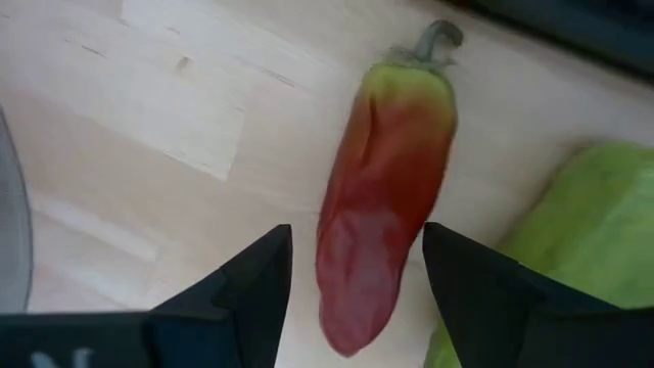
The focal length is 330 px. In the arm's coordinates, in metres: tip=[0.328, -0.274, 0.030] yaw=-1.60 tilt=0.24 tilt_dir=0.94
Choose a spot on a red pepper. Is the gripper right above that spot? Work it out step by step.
Red pepper: at (383, 184)
Going straight down, the gripper lands at: (360, 237)
Gap right in the picture: about 0.006 m
Gap up in the picture: about 0.019 m
Picture right, in the arm's axes = (cos(yaw), sin(yaw)) = (cos(-1.60), sin(-1.60)) = (-0.029, -1.000)
Picture up, in the arm's axes = (-sin(yaw), cos(yaw)) = (1.000, -0.029)
Move = gap right * picture right + gap up * picture up = 0.006 * (-0.029, -1.000) + 0.019 * (1.000, -0.029) = (0.019, -0.007) m
Target = tip + move = (0.328, -0.274) + (0.019, -0.007) = (0.347, -0.281) m
Length of the move = sqrt(0.019^2 + (-0.007)^2) = 0.02025 m
Lined up (within 0.02 m)? 0.02025 >= 0.02, so no
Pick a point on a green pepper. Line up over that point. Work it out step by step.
Green pepper: at (572, 235)
Going straight down, the gripper lands at: (360, 237)
Gap right in the picture: about 0.067 m
Gap up in the picture: about 0.004 m
Picture right, in the arm's axes = (cos(yaw), sin(yaw)) = (cos(-1.60), sin(-1.60)) = (-0.029, -1.000)
Picture up, in the arm's axes = (-sin(yaw), cos(yaw)) = (1.000, -0.029)
Move = gap right * picture right + gap up * picture up = 0.067 * (-0.029, -1.000) + 0.004 * (1.000, -0.029) = (0.002, -0.067) m
Target = tip + move = (0.328, -0.274) + (0.002, -0.067) = (0.330, -0.341) m
Length of the move = sqrt(0.002^2 + (-0.067)^2) = 0.067 m
Lined up to begin with (within 0.02 m)? 0.067 >= 0.02, so no
